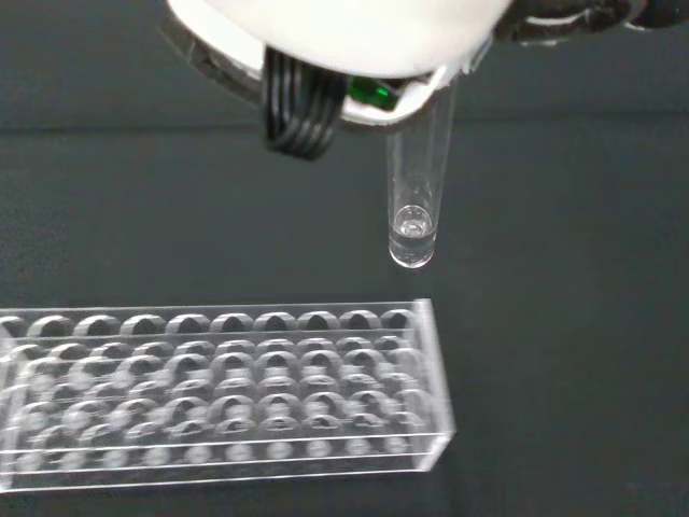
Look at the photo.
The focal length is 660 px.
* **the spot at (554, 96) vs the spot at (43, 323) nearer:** spot at (43, 323)
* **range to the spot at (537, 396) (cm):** 44.1
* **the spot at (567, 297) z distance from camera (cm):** 48.7
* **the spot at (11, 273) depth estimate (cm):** 45.4
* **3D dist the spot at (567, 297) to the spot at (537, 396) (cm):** 8.6
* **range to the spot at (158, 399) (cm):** 41.2
